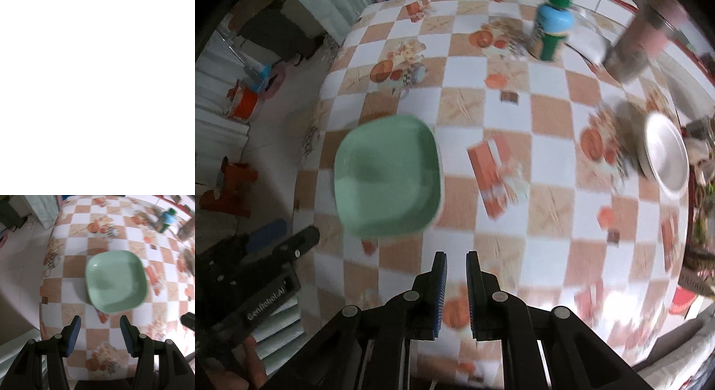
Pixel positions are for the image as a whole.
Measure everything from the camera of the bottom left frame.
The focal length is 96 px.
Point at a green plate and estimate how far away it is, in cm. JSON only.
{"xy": [115, 280], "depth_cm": 22.7}
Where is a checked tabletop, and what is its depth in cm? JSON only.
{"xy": [77, 279], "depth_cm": 23.7}
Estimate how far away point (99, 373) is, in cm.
21.7
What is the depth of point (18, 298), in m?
0.750
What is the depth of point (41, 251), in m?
0.799
